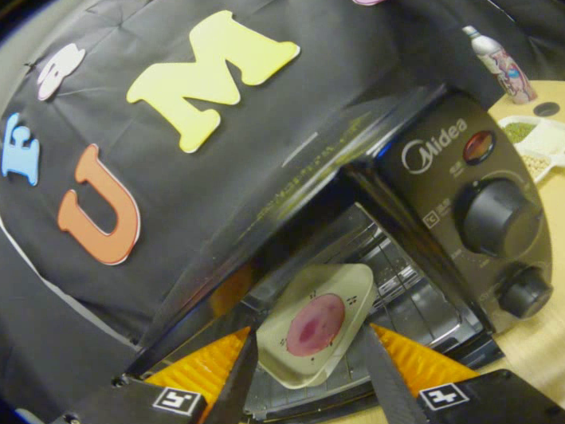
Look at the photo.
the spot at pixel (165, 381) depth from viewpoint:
7.0 centimeters
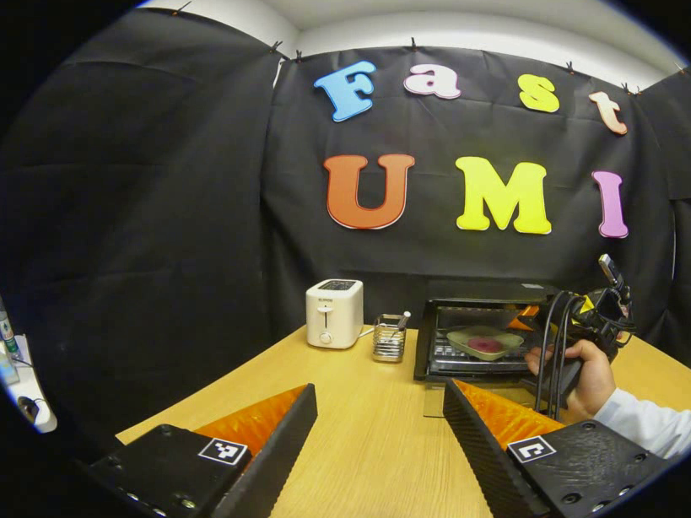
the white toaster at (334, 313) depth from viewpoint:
58.7 centimeters
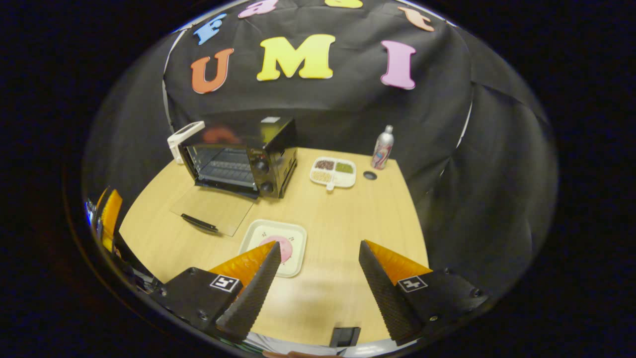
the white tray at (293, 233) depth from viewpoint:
37.9 centimeters
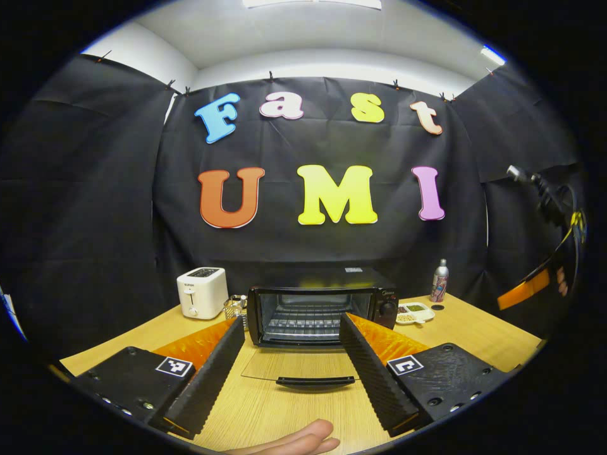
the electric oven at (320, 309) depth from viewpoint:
55.4 centimeters
